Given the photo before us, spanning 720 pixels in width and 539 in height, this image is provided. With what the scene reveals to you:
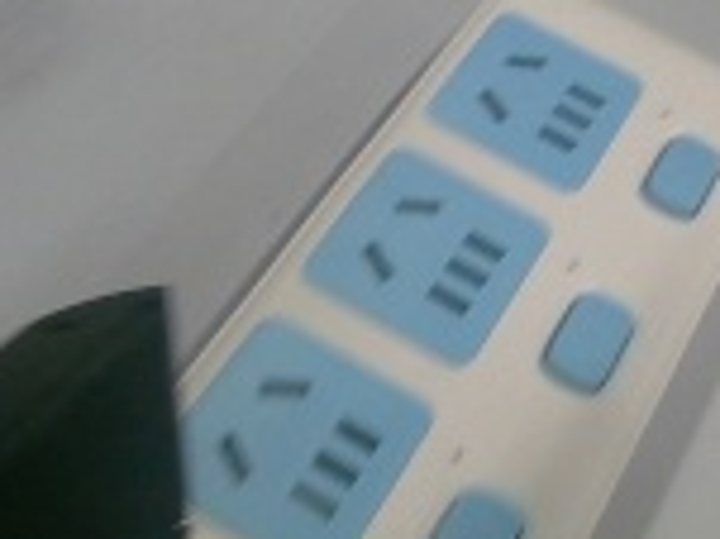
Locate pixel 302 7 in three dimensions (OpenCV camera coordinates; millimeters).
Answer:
(-13, -63, 254)

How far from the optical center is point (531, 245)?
189mm

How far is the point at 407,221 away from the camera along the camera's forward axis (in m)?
0.191

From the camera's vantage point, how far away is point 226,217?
22.7cm

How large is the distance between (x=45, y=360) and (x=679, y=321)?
0.127 meters

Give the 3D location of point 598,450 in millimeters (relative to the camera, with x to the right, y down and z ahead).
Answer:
(40, 31, 171)

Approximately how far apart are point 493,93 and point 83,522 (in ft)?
0.470

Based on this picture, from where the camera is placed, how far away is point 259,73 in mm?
245

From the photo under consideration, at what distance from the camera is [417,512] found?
0.166 meters

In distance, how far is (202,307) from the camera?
0.216m

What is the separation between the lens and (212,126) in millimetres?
238

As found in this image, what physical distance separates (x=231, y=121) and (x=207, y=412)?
85 millimetres

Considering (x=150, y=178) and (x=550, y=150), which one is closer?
(x=550, y=150)

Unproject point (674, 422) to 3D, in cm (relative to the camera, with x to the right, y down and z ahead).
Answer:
(6.4, 3.1, 20.3)

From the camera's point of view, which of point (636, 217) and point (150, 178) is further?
point (150, 178)

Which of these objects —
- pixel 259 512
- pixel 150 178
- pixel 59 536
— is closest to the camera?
pixel 59 536

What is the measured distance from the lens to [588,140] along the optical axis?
0.655 feet

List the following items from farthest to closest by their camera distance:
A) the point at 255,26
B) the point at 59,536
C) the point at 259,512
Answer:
the point at 255,26
the point at 259,512
the point at 59,536

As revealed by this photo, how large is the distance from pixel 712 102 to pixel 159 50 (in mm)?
126

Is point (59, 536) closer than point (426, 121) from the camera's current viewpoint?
Yes

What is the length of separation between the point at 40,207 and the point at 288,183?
5.0 centimetres

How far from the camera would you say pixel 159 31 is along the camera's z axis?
0.821 ft
